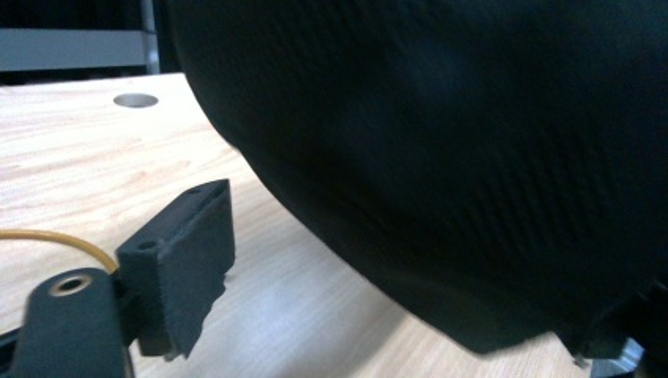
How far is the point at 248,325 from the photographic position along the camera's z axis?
200 mm

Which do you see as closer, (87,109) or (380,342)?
(380,342)

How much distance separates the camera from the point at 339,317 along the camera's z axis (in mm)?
215

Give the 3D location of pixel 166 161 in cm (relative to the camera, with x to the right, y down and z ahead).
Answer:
(-16.2, -2.7, 32.8)

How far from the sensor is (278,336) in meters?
0.197

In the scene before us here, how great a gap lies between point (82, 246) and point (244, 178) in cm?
13.9

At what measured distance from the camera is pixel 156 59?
5.255ft

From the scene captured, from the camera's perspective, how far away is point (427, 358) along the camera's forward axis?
0.663 feet

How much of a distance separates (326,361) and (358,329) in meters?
0.030

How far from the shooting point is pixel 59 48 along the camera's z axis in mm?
1372

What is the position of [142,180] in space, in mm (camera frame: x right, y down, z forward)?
(-167, -8, 297)

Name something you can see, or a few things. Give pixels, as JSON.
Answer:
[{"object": "cap", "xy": [441, 158]}]

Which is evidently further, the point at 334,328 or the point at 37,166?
the point at 37,166

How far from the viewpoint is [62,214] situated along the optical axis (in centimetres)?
24.6

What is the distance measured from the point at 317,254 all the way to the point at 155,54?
170.7 centimetres

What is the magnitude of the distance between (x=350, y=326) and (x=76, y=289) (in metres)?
0.168

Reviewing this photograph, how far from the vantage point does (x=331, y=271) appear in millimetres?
246

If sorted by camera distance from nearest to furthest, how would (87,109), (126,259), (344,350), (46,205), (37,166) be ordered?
(126,259), (344,350), (46,205), (37,166), (87,109)
